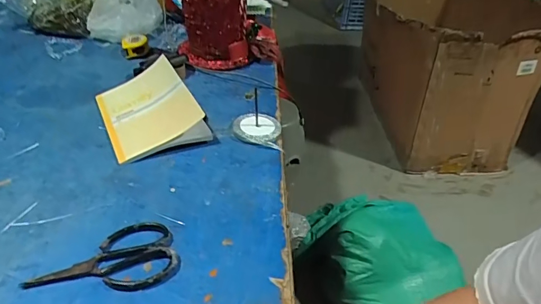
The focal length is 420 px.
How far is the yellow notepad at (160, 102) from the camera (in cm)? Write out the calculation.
Edge pixels: (106, 130), (195, 99)
Actual size ≈ 15.8 cm
Apparent size = √((195 − 106)² + (130 − 99)²) = 94 px
Depth = focal length × actual size ÷ apparent size = 420 × 15.8 ÷ 94 = 70.6 cm
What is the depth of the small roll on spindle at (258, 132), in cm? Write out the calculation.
Edge pixels: (232, 122), (280, 134)
Actual size ≈ 8.3 cm
Apparent size = √((280 − 232)² + (134 − 122)²) = 49 px
Depth = focal length × actual size ÷ apparent size = 420 × 8.3 ÷ 49 = 71.1 cm
